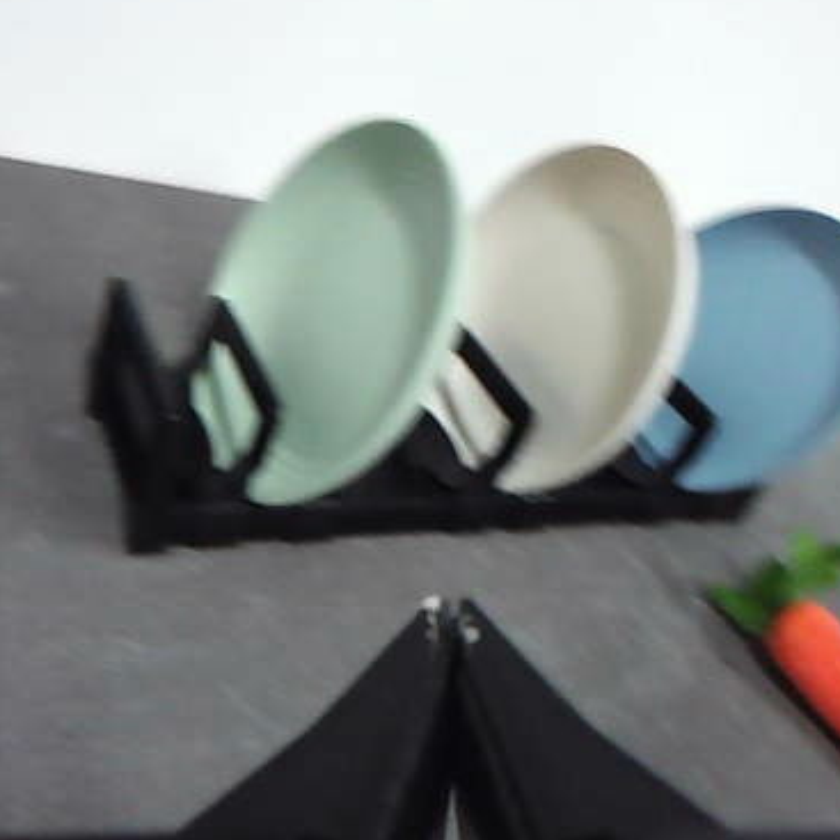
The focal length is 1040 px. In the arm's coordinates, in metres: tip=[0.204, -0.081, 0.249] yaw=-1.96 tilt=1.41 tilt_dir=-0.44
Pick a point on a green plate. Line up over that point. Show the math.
Green plate: at (337, 275)
Going straight down, the gripper lands: below the image
Offset right in the image ≈ -0.019 m
Offset up in the image ≈ 0.419 m
Image right, in the arm's axes = (cos(yaw), sin(yaw)) = (cos(-1.96), sin(-1.96)) = (-0.379, -0.925)
Image up, in the arm's axes = (-sin(yaw), cos(yaw)) = (0.925, -0.379)
Move = offset right · image right + offset up · image up = -0.019 · (-0.379, -0.925) + 0.419 · (0.925, -0.379) = (0.395, -0.141) m
Goal = tip + move = (0.204, -0.081) + (0.395, -0.141) = (0.599, -0.222) m
Distance to move = √(0.395² + (-0.141)²) = 0.419 m
Lined up before moving (within 0.02 m)? 0.419 ≥ 0.02, so no
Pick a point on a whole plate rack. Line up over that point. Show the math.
Whole plate rack: at (186, 497)
Going straight down, the gripper lands: below the image
Offset right in the image ≈ -0.059 m
Offset up in the image ≈ 0.301 m
Image right, in the arm's axes = (cos(yaw), sin(yaw)) = (cos(-1.96), sin(-1.96)) = (-0.379, -0.925)
Image up, in the arm's axes = (-sin(yaw), cos(yaw)) = (0.925, -0.379)
Move = offset right · image right + offset up · image up = -0.059 · (-0.379, -0.925) + 0.301 · (0.925, -0.379) = (0.301, -0.060) m
Goal = tip + move = (0.204, -0.081) + (0.301, -0.060) = (0.505, -0.141) m
Distance to move = √(0.301² + (-0.060)²) = 0.307 m
Lined up before moving (within 0.02 m)? 0.307 ≥ 0.02, so no
